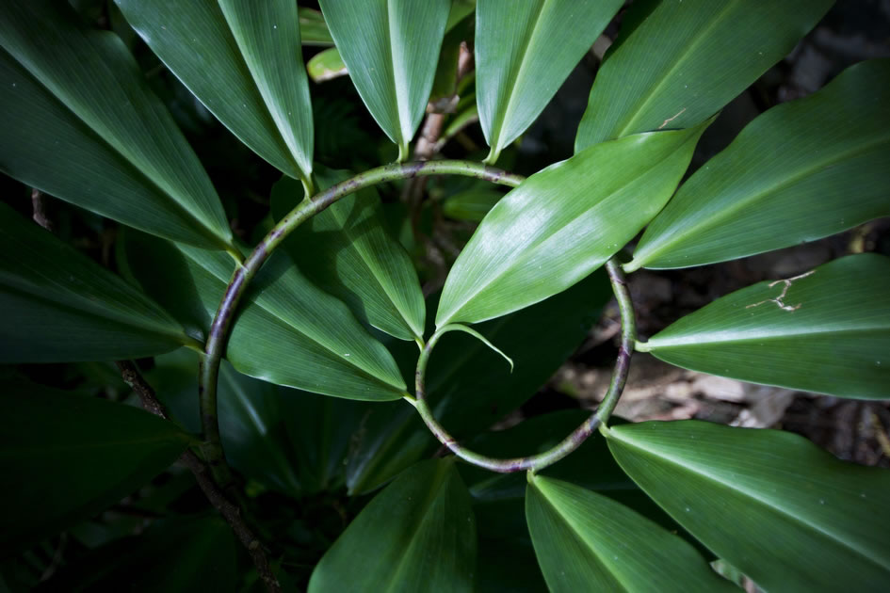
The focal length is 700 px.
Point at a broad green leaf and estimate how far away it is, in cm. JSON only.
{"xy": [270, 321], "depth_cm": 44.3}
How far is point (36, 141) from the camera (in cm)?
39.2
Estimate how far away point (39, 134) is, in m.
0.39
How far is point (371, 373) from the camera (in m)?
0.45
